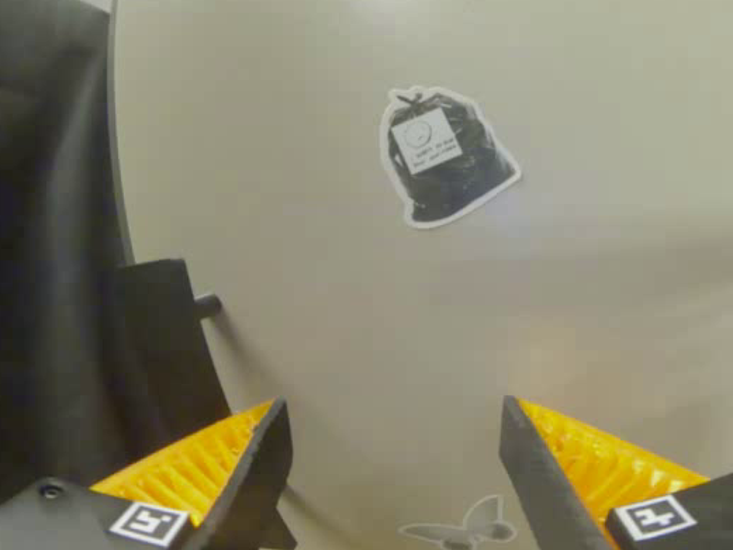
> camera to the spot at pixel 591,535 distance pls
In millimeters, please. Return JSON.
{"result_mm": 72}
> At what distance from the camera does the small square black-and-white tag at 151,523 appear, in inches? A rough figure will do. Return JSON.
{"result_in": 3}
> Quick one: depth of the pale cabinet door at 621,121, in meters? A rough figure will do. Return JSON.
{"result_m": 0.15}
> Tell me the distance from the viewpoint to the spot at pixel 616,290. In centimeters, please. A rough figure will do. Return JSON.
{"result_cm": 16}
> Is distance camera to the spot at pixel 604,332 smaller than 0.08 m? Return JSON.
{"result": false}
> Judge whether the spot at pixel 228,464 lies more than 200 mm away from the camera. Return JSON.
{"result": false}
